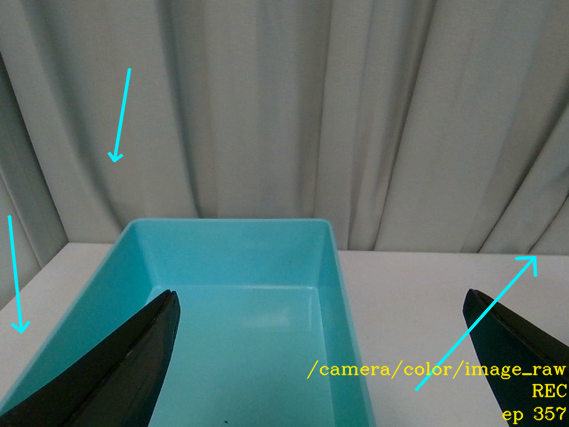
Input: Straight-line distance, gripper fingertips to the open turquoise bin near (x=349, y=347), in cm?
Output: ~18.2cm
